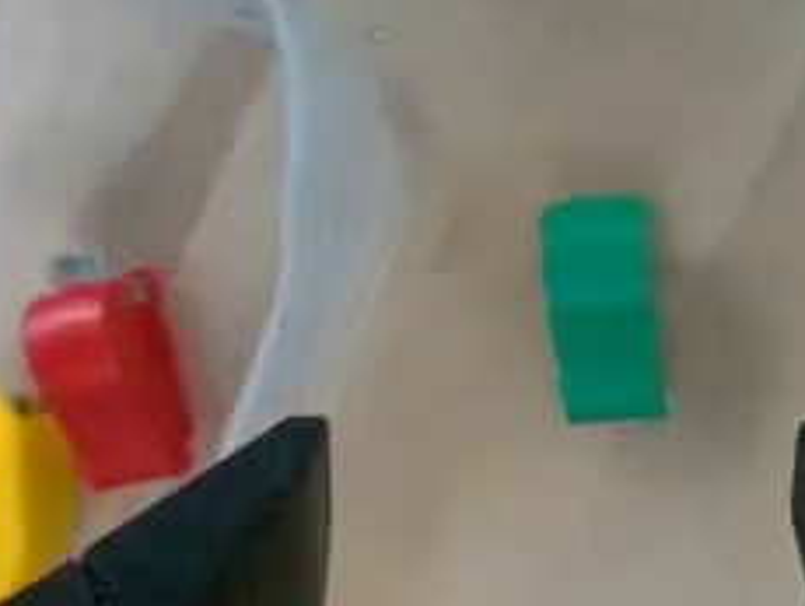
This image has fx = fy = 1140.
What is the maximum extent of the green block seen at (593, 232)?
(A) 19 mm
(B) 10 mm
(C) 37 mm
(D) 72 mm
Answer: C
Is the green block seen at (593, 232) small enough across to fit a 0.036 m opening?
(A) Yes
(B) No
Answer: A
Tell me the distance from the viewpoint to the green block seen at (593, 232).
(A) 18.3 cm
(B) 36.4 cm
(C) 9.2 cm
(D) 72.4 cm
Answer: A
